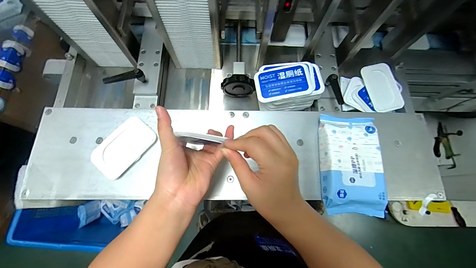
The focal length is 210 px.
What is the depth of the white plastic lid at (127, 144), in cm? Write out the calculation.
Opposite edges: (146, 124), (99, 170)
True size parallel to the image plane: about 12.8 cm
Size in the image = sqrt((146 - 99)^2 + (170 - 124)^2) = 66 px
Distance = focal length * true size / size in the image = 210 * 12.8 / 66 = 40.7 cm
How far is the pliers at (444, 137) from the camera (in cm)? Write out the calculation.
Opposite edges: (440, 121), (437, 157)
True size parallel to the image plane: about 15.0 cm
Size in the image = sqrt((440 - 437)^2 + (157 - 121)^2) = 36 px
Distance = focal length * true size / size in the image = 210 * 15.0 / 36 = 87.5 cm
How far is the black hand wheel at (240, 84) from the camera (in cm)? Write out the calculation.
Opposite edges: (220, 85), (255, 85)
True size parallel to the image plane: about 7.5 cm
Size in the image = 255 - 220 = 35 px
Distance = focal length * true size / size in the image = 210 * 7.5 / 35 = 45.0 cm
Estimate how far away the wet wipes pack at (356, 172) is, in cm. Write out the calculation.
Opposite edges: (351, 117), (356, 213)
True size parallel to the image plane: about 18.4 cm
Size in the image = sqrt((356 - 351)^2 + (213 - 117)^2) = 96 px
Distance = focal length * true size / size in the image = 210 * 18.4 / 96 = 40.2 cm
